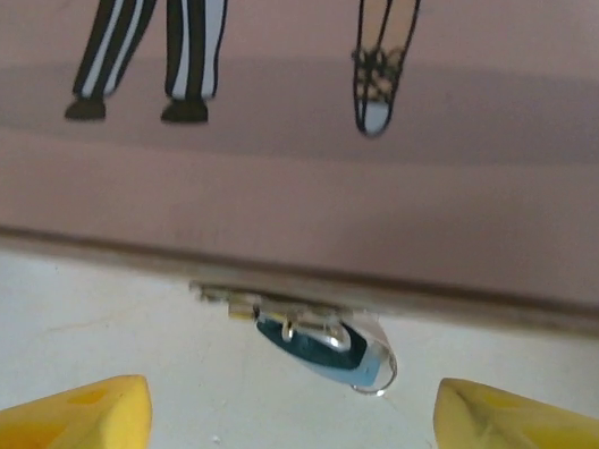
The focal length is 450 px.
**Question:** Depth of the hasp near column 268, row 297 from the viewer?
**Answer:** It's about 56 mm away.

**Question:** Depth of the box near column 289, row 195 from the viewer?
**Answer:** It's about 52 mm away.

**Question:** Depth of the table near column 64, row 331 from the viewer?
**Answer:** It's about 148 mm away.

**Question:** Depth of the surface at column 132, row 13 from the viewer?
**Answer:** It's about 61 mm away.

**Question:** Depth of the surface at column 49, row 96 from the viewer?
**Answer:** It's about 62 mm away.

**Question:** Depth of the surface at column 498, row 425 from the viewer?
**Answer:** It's about 70 mm away.

